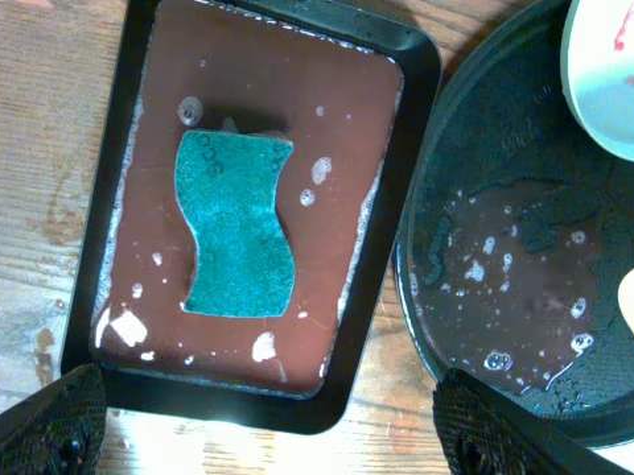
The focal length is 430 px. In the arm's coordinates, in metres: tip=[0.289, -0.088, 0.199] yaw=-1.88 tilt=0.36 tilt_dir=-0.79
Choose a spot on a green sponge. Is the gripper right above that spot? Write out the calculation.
Green sponge: at (233, 226)
Where the gripper would land: (221, 250)
Error right in the picture: about 0.007 m
Error up in the picture: about 0.016 m
Picture right, in the arm's axes = (cos(yaw), sin(yaw)) = (cos(-1.88), sin(-1.88)) = (-0.304, -0.953)
Picture up, in the arm's axes = (-sin(yaw), cos(yaw)) = (0.953, -0.304)
Move = error right * picture right + error up * picture up = 0.007 * (-0.304, -0.953) + 0.016 * (0.953, -0.304) = (0.013, -0.012) m
Target = tip + move = (0.289, -0.088) + (0.013, -0.012) = (0.302, -0.100) m
Distance to move = sqrt(0.013^2 + (-0.012)^2) = 0.018 m
Lined up (within 0.02 m)? 0.018 < 0.02, so yes
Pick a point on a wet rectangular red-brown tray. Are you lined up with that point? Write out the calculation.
Wet rectangular red-brown tray: at (110, 251)
Where the gripper would land: (221, 250)
Error right in the picture: about -0.072 m
Error up in the picture: about -0.003 m
Picture right, in the arm's axes = (cos(yaw), sin(yaw)) = (cos(-1.88), sin(-1.88)) = (-0.304, -0.953)
Picture up, in the arm's axes = (-sin(yaw), cos(yaw)) = (0.953, -0.304)
Move = error right * picture right + error up * picture up = -0.072 * (-0.304, -0.953) + (-0.003) * (0.953, -0.304) = (0.019, 0.070) m
Target = tip + move = (0.289, -0.088) + (0.019, 0.070) = (0.308, -0.018) m
Distance to move = sqrt(0.019^2 + 0.070^2) = 0.073 m
Lined up (within 0.02 m)? 0.073 >= 0.02, so no
